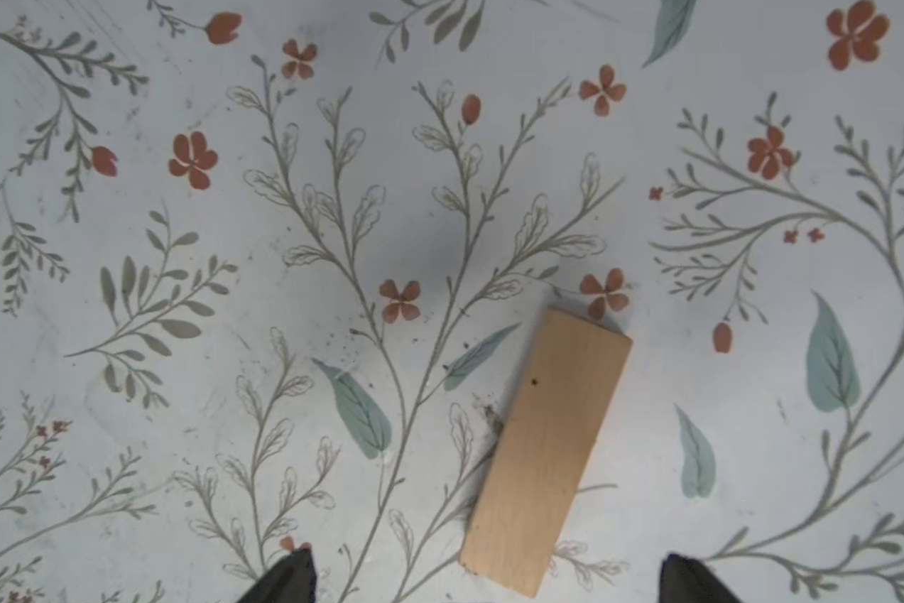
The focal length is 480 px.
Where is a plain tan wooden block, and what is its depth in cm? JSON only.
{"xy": [577, 360], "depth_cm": 13.1}
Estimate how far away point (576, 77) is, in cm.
14.0
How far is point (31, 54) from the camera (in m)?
0.157
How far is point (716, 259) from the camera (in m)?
0.139
